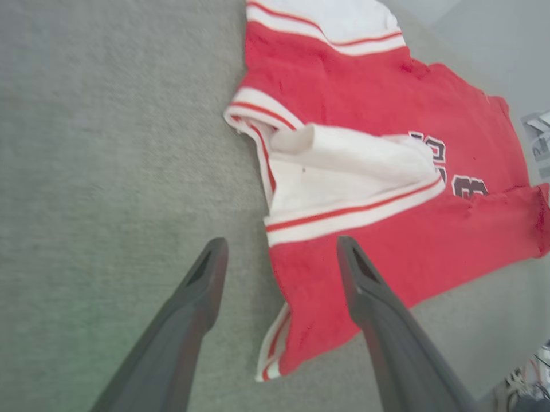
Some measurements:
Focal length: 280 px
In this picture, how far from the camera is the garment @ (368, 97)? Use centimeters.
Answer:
22.2 centimeters
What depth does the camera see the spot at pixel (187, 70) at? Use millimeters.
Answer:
150 millimeters
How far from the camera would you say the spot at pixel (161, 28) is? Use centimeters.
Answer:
14.8 centimeters
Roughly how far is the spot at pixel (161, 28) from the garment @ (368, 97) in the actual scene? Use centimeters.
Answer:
15.7 centimeters
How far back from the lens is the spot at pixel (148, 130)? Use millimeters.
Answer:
134 millimeters
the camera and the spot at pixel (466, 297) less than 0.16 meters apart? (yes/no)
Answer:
No
